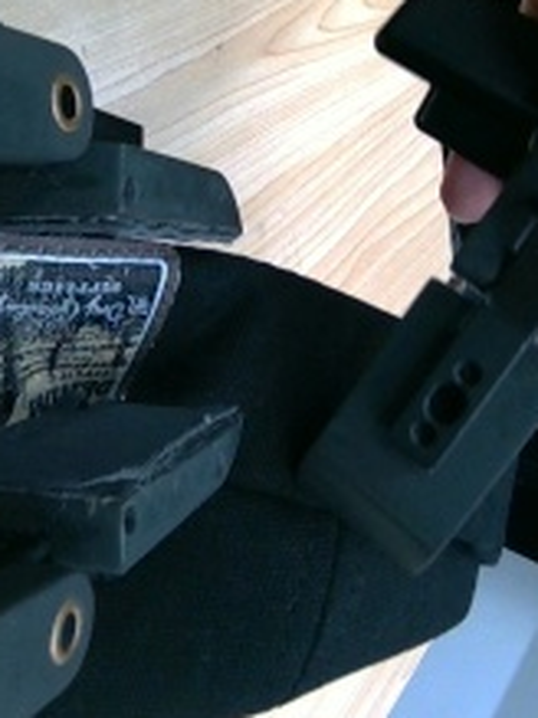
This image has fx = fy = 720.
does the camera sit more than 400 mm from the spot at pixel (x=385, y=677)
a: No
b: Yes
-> b
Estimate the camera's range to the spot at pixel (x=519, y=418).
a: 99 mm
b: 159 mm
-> a
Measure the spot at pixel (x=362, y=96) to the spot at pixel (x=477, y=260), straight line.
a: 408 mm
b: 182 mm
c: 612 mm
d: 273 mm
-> d
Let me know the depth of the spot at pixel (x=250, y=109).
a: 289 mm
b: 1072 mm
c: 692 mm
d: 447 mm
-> a
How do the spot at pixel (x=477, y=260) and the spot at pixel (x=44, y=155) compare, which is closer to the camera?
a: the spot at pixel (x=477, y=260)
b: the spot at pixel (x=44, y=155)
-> b
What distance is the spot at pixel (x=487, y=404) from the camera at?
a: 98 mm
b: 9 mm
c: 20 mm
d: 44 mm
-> a
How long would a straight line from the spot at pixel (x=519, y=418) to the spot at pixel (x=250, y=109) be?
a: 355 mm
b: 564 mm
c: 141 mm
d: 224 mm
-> d
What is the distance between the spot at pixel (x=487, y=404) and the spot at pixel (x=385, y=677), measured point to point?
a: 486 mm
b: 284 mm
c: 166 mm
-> a
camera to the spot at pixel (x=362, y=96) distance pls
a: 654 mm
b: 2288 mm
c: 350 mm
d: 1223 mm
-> c
